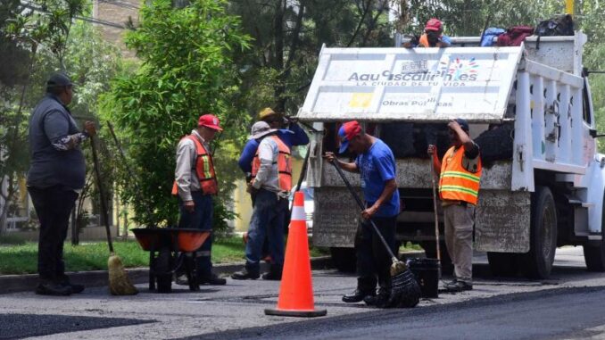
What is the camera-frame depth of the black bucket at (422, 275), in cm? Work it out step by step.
Edges: (423, 257), (423, 298)
Real size across the line of sight ≈ 36.4 cm
Size in pixels = 298 - 257 = 41 px
Focal length ≈ 1360 px
Distance from the camera = focal length × real size / size in pixels = 1360 × 36.4 / 41 = 1207.4 cm
